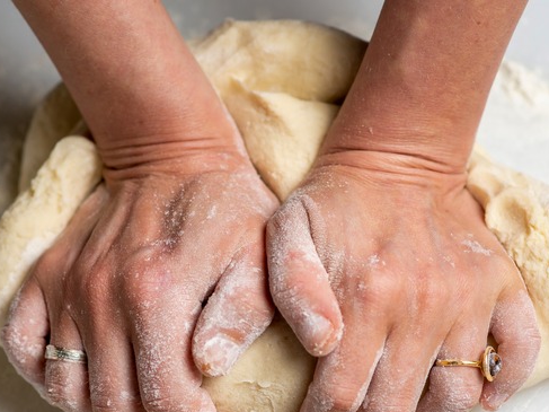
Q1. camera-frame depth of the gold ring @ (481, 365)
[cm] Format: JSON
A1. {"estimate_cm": 59.6}

